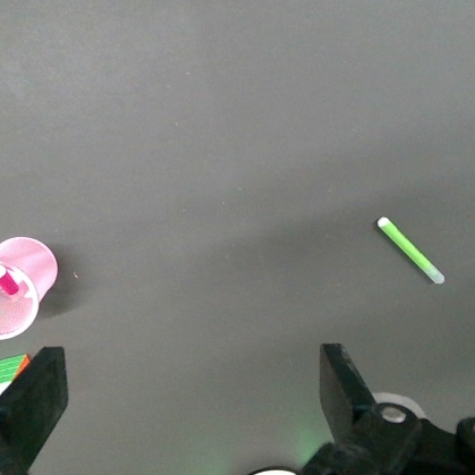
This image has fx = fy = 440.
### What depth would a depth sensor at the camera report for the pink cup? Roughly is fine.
49 centimeters

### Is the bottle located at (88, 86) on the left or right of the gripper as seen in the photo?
I can't answer that: there isn't a bottle in the photo.

